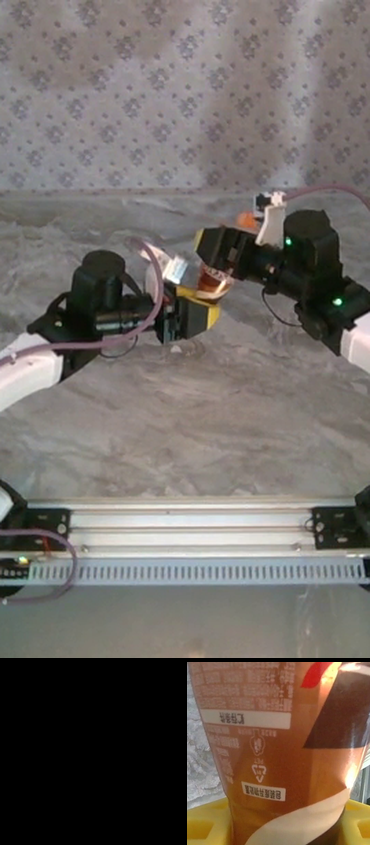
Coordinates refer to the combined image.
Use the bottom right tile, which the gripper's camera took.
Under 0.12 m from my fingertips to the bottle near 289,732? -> Yes.
